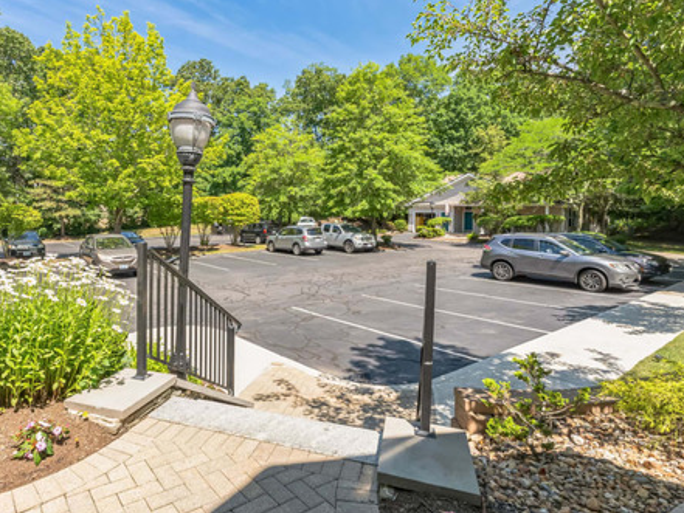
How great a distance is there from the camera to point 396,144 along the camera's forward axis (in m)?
21.8

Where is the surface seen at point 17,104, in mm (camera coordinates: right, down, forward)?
(-13454, -6297, 14097)

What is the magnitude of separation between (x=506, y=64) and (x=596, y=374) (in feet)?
14.7

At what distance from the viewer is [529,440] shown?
3425mm

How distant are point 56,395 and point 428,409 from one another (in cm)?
302

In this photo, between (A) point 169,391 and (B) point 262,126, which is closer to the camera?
(A) point 169,391

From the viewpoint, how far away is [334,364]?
6.25 metres

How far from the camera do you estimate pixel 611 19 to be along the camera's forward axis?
3.13 meters

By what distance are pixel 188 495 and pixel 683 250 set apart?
3040 centimetres

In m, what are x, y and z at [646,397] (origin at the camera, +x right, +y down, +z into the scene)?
(2.27, 1.06, 3.53)

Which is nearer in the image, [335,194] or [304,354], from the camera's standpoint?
[304,354]

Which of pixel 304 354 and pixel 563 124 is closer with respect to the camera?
pixel 563 124

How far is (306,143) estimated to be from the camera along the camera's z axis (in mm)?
28862

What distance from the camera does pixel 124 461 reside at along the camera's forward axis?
257 cm

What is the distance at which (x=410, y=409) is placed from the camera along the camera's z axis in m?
4.85

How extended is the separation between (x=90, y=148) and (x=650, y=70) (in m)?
17.1

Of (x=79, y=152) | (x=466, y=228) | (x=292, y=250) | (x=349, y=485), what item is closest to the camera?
(x=349, y=485)

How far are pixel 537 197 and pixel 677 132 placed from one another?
3.55ft

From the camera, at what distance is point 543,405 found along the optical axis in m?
3.62

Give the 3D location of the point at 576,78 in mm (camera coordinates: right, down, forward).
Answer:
(1938, -1534, 3638)

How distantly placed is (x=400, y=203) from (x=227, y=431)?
20928mm

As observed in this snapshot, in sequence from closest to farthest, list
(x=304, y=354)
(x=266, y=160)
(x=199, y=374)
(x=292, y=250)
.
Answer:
(x=199, y=374) → (x=304, y=354) → (x=292, y=250) → (x=266, y=160)

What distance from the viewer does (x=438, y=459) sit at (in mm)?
2706
